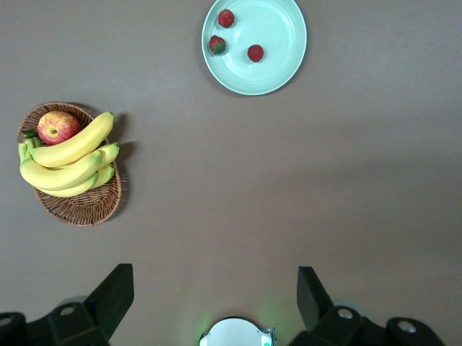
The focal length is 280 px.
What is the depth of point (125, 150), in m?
0.62
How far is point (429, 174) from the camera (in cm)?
60.3
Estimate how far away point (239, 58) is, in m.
0.56
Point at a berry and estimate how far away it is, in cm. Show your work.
Pixel: (217, 45)
Opposite edges: (214, 54), (219, 38)
Span in the image = √((219 − 214)² + (54 − 38)²) = 17 px
Actual span ≈ 3.0 cm
Distance = focal length × actual span ÷ span in the image = 280 × 3.0 ÷ 17 = 49.4 cm
